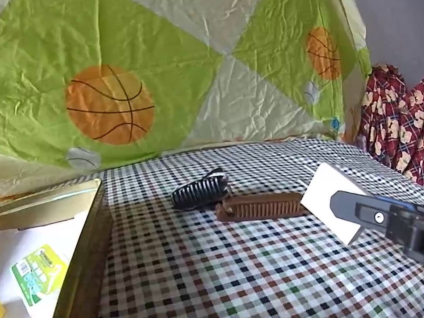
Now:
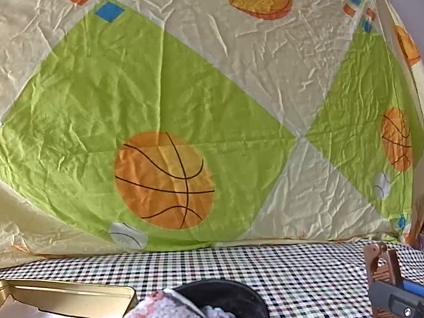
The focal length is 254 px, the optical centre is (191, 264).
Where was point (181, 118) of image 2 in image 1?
[119, 52]
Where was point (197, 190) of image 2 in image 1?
[139, 107]
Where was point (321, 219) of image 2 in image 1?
[254, 122]
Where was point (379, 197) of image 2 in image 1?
[310, 102]
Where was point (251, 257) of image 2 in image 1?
[195, 158]
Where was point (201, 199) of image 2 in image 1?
[144, 115]
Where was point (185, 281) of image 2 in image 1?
[140, 181]
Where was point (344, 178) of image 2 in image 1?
[272, 86]
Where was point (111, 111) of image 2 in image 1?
[58, 56]
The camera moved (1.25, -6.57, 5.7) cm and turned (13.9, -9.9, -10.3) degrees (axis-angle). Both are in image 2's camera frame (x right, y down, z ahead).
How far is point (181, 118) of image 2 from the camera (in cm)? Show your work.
Same point in image 1: (119, 52)
Lens distortion: too large to triangulate
Estimated depth ≈ 33.4 cm
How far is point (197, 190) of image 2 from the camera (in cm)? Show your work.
Same point in image 1: (139, 107)
Lens distortion: too large to triangulate
Estimated depth ≈ 38.5 cm
